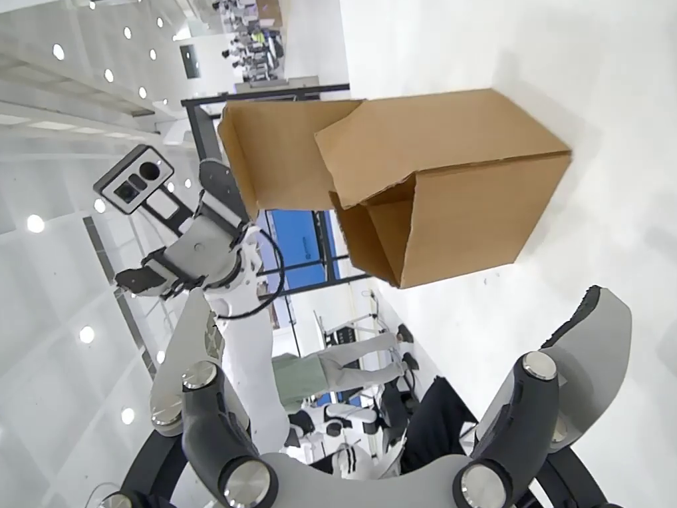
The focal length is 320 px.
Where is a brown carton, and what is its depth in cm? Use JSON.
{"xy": [437, 185], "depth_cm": 13.9}
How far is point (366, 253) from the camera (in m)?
0.191
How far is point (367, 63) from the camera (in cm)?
41.5
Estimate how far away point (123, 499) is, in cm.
6.5
